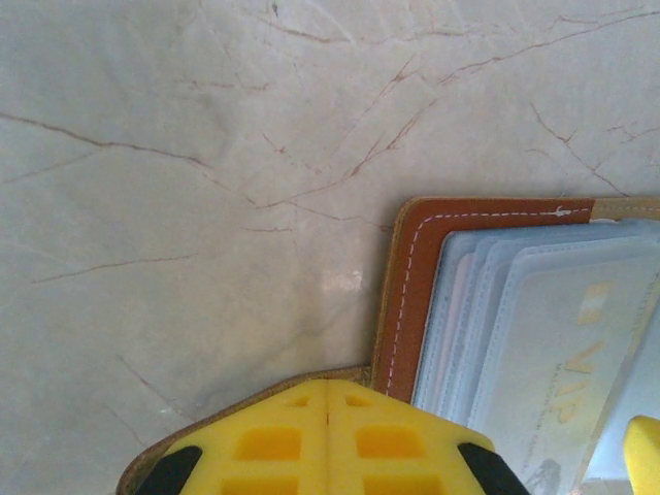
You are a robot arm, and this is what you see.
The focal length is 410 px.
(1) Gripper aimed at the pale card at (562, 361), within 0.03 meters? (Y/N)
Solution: N.
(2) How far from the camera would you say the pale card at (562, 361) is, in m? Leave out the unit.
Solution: 0.101
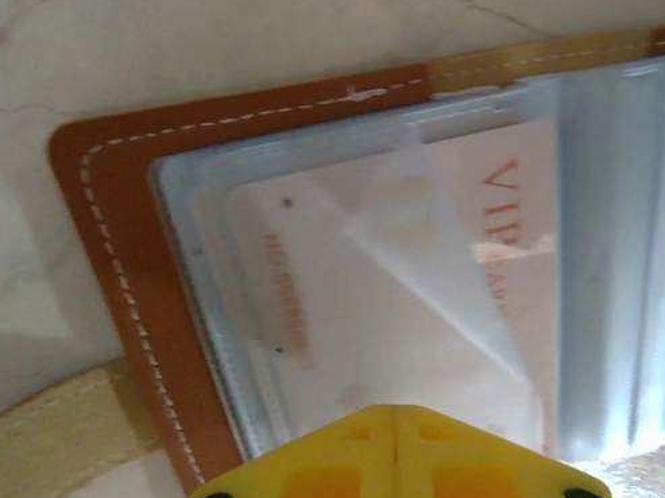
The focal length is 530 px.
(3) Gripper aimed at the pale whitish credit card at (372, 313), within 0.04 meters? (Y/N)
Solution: Y.
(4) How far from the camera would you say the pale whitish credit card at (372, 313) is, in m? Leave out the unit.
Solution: 0.092
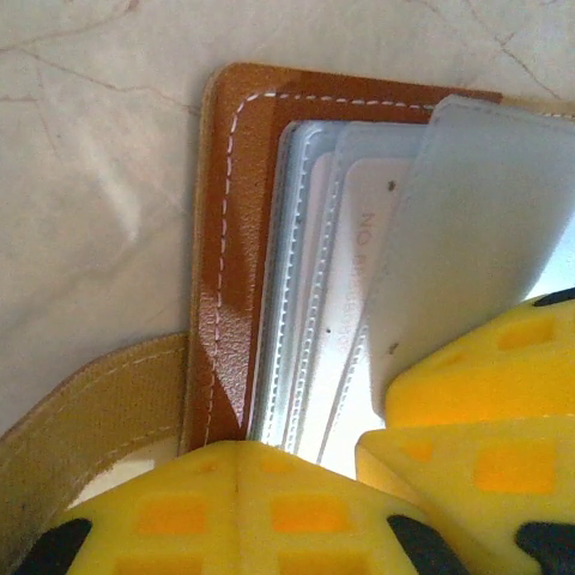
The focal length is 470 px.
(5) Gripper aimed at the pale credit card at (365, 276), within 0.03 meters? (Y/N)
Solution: N.
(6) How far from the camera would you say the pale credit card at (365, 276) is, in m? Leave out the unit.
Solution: 0.085
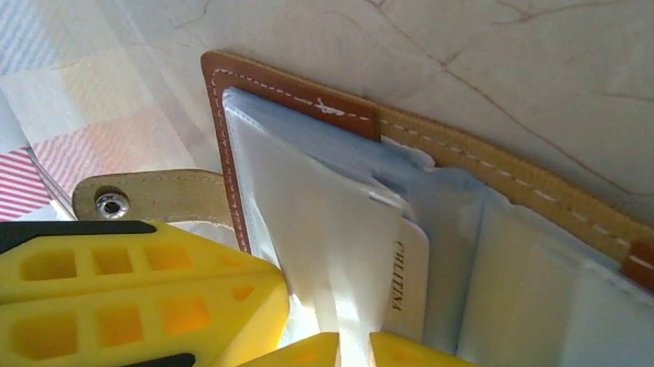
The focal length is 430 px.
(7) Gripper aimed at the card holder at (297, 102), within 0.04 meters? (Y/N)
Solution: N.
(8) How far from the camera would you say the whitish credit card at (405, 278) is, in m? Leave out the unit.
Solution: 0.077
